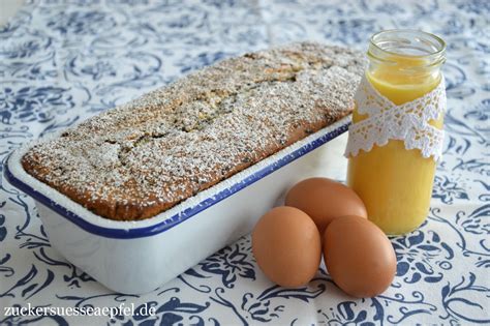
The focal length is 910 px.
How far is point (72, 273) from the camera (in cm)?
62.4
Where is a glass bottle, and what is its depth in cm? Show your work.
Pixel: (391, 160)
Edge pixels: (389, 233), (407, 30)
Size in the image = √((407 - 389)² + (233 - 30)²) = 204 px
True size ≈ 14.4 cm
Distance from the camera = focal length × true size / size in the image = 910 × 14.4 / 204 = 64.2 cm
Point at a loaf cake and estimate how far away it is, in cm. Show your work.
Pixel: (198, 129)
Edge pixels: (50, 185), (363, 64)
Size in the image = √((363 - 50)² + (185 - 64)²) = 336 px
True size ≈ 24.0 cm
Distance from the camera = focal length × true size / size in the image = 910 × 24.0 / 336 = 65.0 cm
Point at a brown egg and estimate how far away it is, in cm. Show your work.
Pixel: (359, 257)
Edge pixels: (336, 218), (379, 293)
Size in the image = √((379 - 336)² + (293 - 218)²) = 86 px
True size ≈ 5.5 cm
Distance from the camera = focal length × true size / size in the image = 910 × 5.5 / 86 = 58.2 cm
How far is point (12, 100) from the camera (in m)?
0.848
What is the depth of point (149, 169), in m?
0.607
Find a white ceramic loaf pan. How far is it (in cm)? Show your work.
Pixel: (175, 226)
Edge pixels: (54, 247), (324, 173)
Size in the image = √((324 - 54)² + (247 - 173)²) = 280 px
True size ≈ 18.5 cm
Distance from the camera = focal length × true size / size in the image = 910 × 18.5 / 280 = 60.1 cm
